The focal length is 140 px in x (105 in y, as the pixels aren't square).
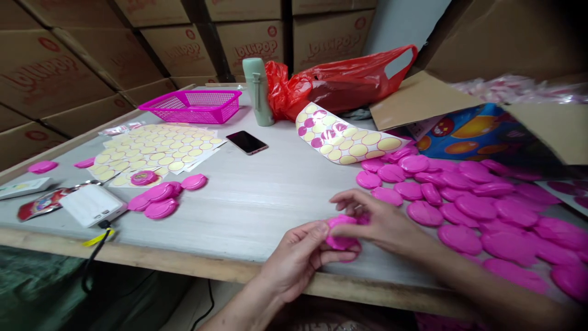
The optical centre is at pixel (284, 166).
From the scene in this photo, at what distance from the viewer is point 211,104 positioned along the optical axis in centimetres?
74.1

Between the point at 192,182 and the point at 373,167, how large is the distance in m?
0.447

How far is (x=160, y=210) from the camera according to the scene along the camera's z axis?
0.300 metres

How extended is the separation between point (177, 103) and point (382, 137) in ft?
2.863

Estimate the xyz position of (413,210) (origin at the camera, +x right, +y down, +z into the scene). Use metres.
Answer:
(0.248, 0.112, 0.277)

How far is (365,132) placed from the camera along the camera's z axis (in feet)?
1.162

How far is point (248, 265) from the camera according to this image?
0.735 ft

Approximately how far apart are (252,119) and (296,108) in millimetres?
211

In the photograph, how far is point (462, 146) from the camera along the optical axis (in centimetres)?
34.2

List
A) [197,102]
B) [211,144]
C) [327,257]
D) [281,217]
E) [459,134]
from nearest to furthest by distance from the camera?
[327,257] → [281,217] → [459,134] → [211,144] → [197,102]

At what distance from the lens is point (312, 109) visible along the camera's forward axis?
0.465 m

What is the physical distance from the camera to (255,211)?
302mm

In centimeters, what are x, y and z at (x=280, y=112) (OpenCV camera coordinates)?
(-1.5, -25.5, 51.4)

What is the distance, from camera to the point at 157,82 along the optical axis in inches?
46.96

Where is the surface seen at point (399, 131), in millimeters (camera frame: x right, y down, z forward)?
(369, -152, 465)

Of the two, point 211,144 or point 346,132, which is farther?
point 211,144

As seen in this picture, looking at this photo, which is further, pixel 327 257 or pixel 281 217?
pixel 281 217

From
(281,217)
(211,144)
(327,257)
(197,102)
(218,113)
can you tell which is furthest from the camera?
(197,102)

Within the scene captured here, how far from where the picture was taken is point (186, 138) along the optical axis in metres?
0.493

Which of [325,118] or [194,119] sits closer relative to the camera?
[325,118]

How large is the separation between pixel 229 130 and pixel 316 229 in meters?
0.523

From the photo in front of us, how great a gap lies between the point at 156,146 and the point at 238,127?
0.276 m

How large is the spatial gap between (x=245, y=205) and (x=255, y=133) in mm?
339
